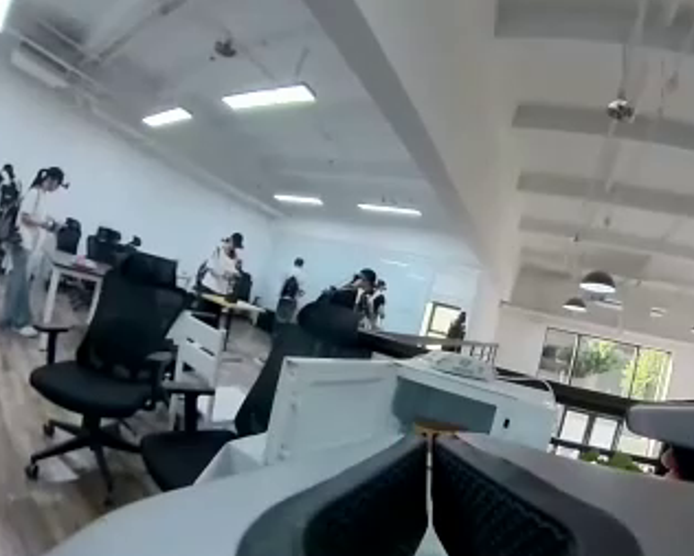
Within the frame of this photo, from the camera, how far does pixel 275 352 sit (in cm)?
159.9

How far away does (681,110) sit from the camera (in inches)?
78.96

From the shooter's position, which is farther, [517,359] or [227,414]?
[517,359]

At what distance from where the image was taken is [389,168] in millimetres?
6060

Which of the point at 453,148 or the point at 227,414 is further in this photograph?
the point at 453,148

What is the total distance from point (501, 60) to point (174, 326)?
3.48m

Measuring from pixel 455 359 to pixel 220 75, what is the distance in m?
5.07

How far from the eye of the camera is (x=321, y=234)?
6.66 meters

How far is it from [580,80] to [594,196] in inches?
86.98

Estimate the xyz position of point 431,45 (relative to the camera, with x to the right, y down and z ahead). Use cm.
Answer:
(39.9, -125.9, 151.4)

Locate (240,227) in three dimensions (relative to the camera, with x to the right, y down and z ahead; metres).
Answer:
(-2.198, -1.019, 6.849)

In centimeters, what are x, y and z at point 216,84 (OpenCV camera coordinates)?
(-204.2, -281.1, 453.5)

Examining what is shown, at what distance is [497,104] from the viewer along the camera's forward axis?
2826 mm

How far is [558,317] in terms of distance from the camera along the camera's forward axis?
5163mm

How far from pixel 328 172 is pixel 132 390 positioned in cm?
589.8

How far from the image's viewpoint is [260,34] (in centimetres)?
326.6

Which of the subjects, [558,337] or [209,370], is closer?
[209,370]

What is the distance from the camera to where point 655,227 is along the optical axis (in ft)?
12.87

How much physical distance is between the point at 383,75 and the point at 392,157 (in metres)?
4.28

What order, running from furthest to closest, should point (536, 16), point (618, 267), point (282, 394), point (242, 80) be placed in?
point (618, 267) → point (242, 80) → point (536, 16) → point (282, 394)

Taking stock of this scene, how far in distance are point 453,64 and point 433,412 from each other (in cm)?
199.7

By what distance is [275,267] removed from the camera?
266.45 inches

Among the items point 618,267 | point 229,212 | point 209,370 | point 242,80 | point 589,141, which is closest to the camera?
point 209,370
